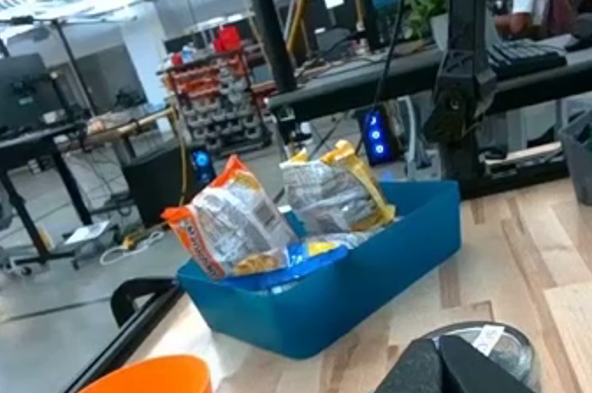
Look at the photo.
Would the blue bin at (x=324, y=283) remain out ahead of the end effector after it moves 30 inches forward? no
sideways offset the blue bin vs gripper
Roughly is fine. left by 2 inches
